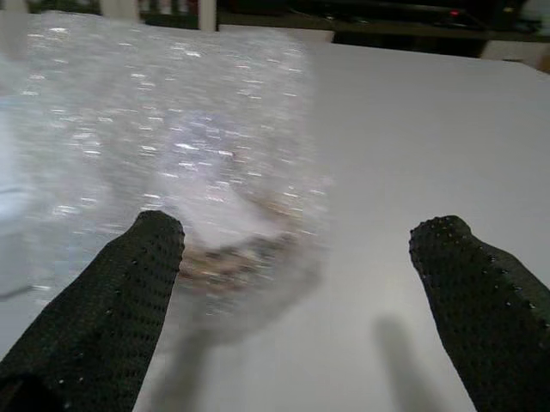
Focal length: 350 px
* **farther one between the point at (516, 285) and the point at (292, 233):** point at (292, 233)
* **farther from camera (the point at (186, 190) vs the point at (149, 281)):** point at (186, 190)
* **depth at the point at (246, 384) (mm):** 130
